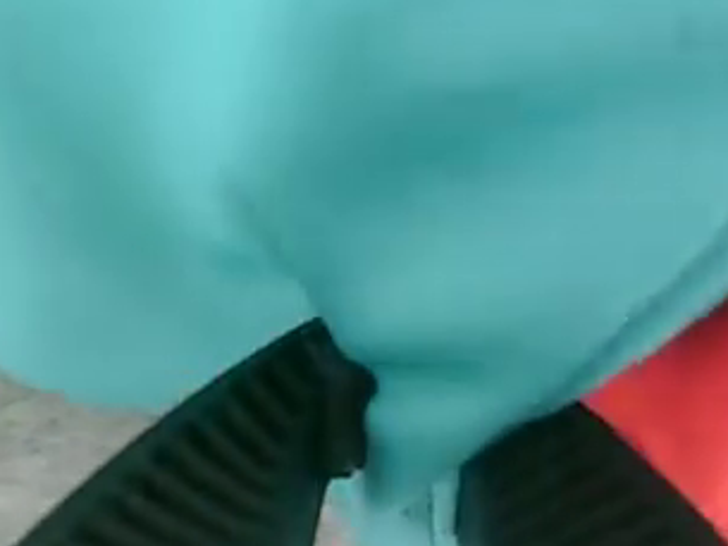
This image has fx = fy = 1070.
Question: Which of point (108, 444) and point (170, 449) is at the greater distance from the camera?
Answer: point (108, 444)

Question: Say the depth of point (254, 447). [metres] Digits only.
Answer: 0.108

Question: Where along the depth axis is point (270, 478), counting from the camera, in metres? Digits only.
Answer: 0.105

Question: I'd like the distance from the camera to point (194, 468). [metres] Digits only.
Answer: 0.104

